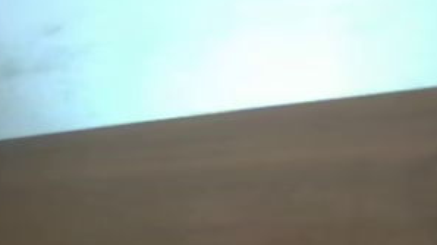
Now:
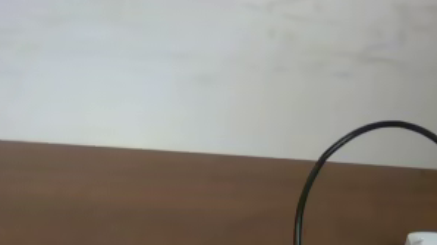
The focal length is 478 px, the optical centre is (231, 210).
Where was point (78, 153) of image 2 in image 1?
[257, 116]
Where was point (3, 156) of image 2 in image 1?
[197, 131]
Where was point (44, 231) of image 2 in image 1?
[250, 198]
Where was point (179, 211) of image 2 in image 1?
[362, 162]
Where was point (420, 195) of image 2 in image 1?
out of view
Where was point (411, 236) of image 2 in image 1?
out of view
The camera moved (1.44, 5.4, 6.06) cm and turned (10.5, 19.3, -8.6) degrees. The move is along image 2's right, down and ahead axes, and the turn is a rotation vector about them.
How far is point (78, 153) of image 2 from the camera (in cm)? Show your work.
Match in image 1: (257, 116)
Lens distortion: small
Without the rotation = (257, 116) rotated by (-10.5, -19.3, 8.6) degrees = (101, 196)
Shift in y = 196 - 153 = 43 px
Pixels from centre = 196 - 210 = -14 px
Depth = (focal length * move down - pixels from centre * move ahead) / shift = (478 * 5.4 - (-14) * 6.06) / 43 = (2581.2 - (-84.84)) / 43 = 2666.04 / 43 = 62.0 cm
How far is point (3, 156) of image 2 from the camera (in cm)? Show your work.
Match in image 1: (197, 131)
Lens distortion: small
Without the rotation = (197, 131) rotated by (-10.5, -19.3, 8.6) degrees = (33, 200)
Shift in y = 200 - 156 = 44 px
Pixels from centre = 200 - 210 = -10 px
Depth = (focal length * move down - pixels from centre * move ahead) / shift = (478 * 5.4 - (-10) * 6.06) / 44 = (2581.2 - (-60.6)) / 44 = 2641.8 / 44 = 60.0 cm
